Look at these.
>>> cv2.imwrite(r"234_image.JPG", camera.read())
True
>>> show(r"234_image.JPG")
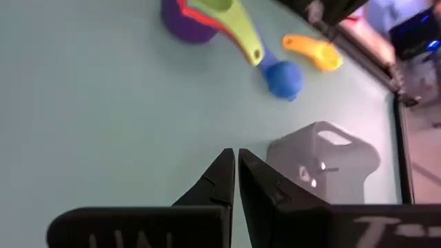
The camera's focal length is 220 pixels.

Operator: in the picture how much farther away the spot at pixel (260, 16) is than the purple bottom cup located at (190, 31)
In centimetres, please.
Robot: 11.3
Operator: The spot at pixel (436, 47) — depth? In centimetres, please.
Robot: 265.5
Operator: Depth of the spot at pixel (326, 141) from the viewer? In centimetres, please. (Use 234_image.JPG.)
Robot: 32.1
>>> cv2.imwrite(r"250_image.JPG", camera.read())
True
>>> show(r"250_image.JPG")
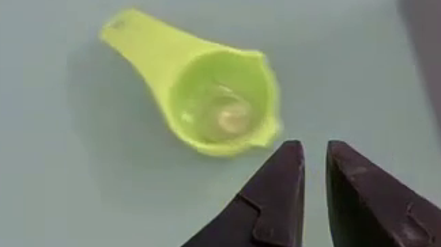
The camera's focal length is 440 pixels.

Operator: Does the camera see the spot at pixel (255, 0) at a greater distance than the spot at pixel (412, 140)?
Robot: yes
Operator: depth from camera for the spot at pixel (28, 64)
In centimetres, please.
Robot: 32.6
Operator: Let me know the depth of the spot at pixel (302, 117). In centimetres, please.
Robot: 29.6
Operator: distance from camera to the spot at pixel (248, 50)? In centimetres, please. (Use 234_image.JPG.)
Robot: 26.9
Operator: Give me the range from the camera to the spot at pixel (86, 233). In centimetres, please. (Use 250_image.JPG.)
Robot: 28.1
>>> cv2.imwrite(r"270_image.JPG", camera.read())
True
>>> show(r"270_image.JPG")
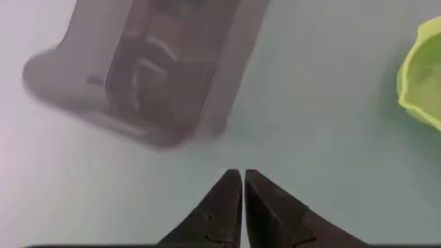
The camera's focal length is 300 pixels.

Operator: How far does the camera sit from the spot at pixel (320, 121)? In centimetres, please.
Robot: 23.2
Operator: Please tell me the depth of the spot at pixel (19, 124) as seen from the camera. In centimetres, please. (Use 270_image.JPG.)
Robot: 29.9
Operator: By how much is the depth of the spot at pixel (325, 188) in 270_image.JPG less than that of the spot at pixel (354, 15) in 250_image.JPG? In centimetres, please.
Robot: 9.7
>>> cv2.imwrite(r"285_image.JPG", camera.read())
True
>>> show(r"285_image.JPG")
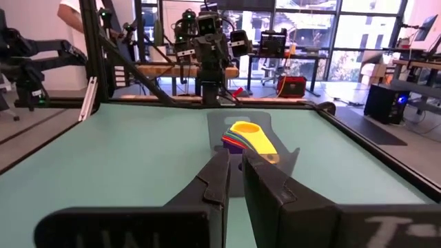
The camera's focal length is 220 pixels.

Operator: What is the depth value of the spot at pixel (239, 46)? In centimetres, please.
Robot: 57.3
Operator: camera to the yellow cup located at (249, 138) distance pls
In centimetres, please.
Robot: 37.8
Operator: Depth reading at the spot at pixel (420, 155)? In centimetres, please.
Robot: 220.0
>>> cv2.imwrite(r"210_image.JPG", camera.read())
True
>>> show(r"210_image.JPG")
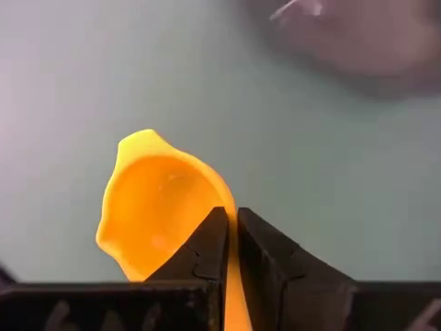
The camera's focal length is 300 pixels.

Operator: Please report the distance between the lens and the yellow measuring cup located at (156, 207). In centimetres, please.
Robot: 12.6
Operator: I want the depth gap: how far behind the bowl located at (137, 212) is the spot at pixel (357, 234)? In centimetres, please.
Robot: 6.6
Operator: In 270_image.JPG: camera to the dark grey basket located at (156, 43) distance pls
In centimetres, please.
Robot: 27.1
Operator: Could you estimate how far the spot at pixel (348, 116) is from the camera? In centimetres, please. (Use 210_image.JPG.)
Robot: 18.7
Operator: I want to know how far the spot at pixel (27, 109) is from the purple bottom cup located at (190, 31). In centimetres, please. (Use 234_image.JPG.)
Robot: 18.7
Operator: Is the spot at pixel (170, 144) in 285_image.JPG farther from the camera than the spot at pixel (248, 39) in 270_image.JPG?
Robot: yes
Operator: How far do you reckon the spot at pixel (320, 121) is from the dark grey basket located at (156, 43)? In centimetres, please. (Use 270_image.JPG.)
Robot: 15.7
